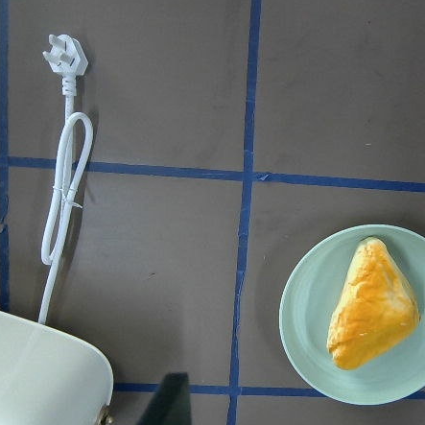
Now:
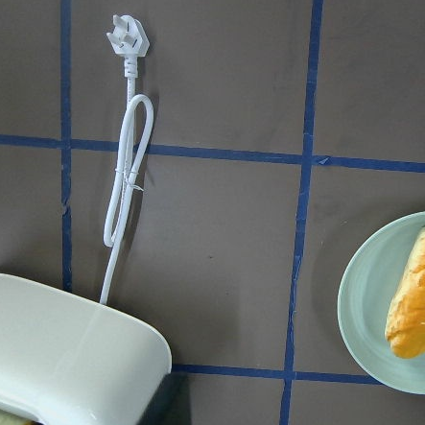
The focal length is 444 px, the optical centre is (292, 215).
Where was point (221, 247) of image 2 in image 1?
[163, 263]
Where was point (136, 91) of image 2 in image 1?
[75, 109]
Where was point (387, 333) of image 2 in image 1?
[328, 345]
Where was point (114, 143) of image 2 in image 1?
[52, 160]
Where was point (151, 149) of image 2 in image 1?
[90, 166]
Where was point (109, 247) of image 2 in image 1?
[48, 266]
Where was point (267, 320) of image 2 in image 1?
[211, 336]
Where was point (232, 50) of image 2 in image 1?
[172, 69]
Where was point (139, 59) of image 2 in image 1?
[78, 77]
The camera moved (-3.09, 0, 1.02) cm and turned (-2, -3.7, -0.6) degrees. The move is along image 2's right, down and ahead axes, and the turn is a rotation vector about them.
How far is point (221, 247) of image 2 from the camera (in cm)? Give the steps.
Match in image 1: (163, 263)
Lens distortion: small
Corrected for the turn = (163, 263) rotated by (2, 3.7, 0.6) degrees = (194, 246)
Shift in x = 194 − 221 = -27 px
Pixels from centre = 194 − 292 = -98 px
Depth = (focal length × move right − pixels from centre × move ahead) ÷ shift = (444 × (-3.09) − (-98) × 1.02) ÷ (-27) = (-1371.96 − (-99.96)) ÷ (-27) = -1272 ÷ (-27) = 47.1 cm
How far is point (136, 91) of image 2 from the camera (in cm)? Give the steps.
Match in image 1: (75, 109)
Lens distortion: small
Corrected for the turn = (75, 109) rotated by (2, 3.7, 0.6) degrees = (109, 94)
Shift in x = 109 − 136 = -27 px
Pixels from centre = 109 − 292 = -183 px
Depth = (focal length × move right − pixels from centre × move ahead) ÷ shift = (444 × (-3.09) − (-183) × 1.02) ÷ (-27) = (-1371.96 − (-186.66)) ÷ (-27) = -1185.3 ÷ (-27) = 43.9 cm
